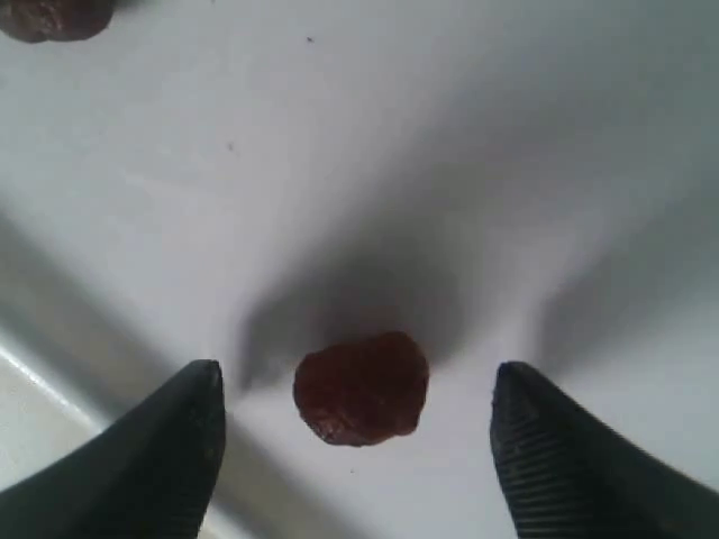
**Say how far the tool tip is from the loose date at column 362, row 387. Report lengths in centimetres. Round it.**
About 1 cm straight-line.

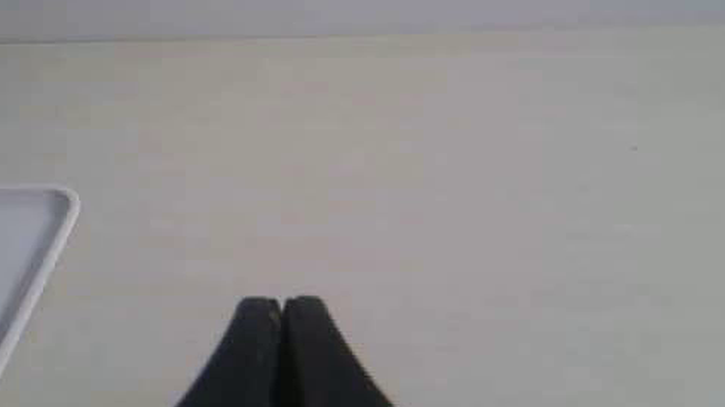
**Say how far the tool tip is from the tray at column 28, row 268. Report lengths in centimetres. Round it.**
About 34 cm straight-line.

